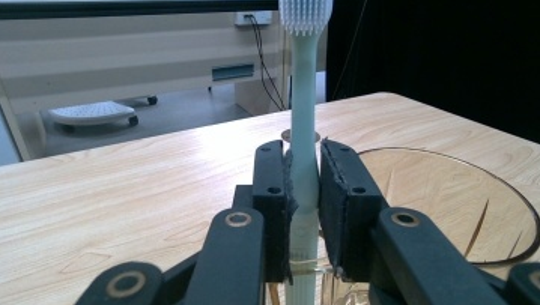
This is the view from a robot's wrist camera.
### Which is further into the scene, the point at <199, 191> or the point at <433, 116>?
point at <433, 116>

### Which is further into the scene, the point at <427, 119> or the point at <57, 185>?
point at <427, 119>

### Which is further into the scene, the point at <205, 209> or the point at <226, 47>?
point at <226, 47>

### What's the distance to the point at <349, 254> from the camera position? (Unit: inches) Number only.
3.2

